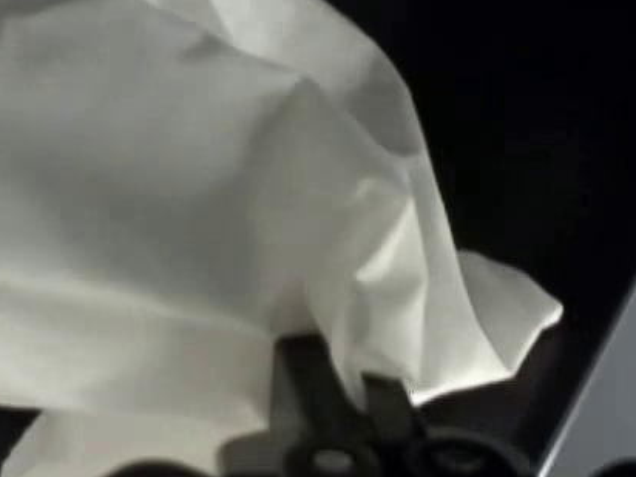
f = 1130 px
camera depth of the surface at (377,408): 14.7 centimeters
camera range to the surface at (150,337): 17.0 centimeters
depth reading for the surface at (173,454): 17.4 centimeters
